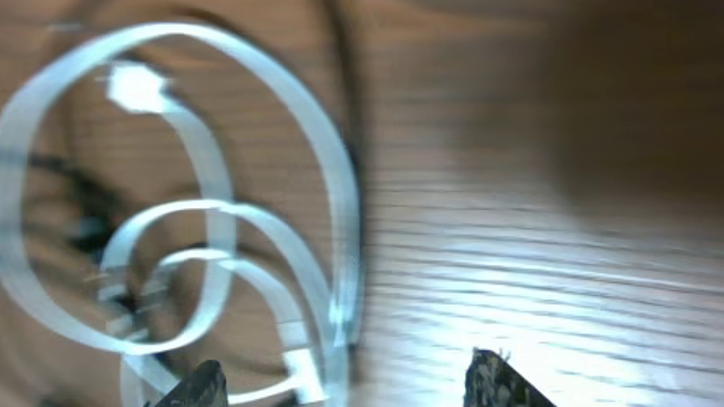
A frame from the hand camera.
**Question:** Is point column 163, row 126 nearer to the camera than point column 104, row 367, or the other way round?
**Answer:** point column 163, row 126

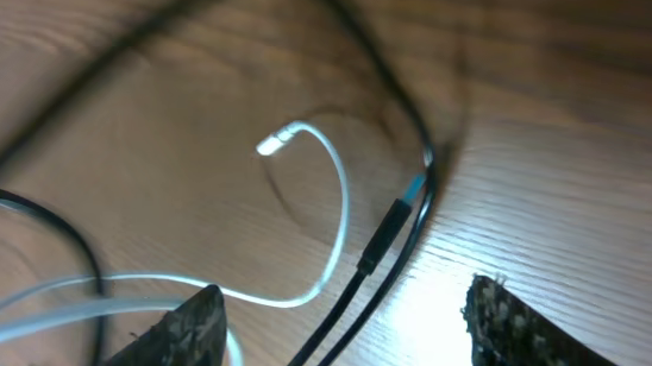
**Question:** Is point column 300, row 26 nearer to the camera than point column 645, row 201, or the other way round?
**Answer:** point column 645, row 201

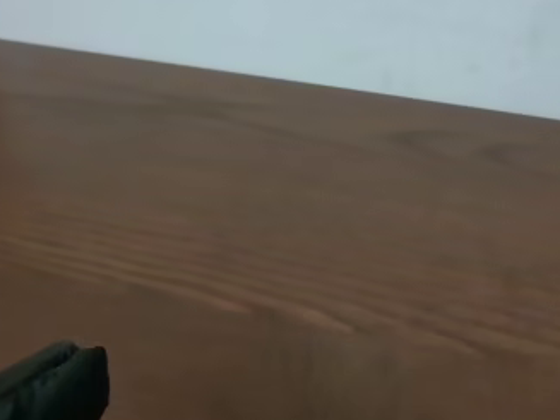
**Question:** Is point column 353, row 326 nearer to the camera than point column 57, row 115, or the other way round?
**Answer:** point column 353, row 326

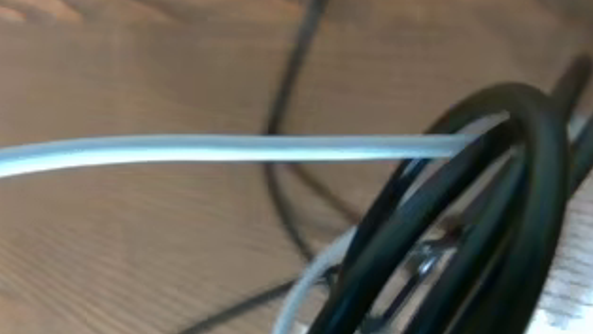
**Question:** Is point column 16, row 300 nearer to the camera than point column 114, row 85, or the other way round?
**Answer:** point column 114, row 85

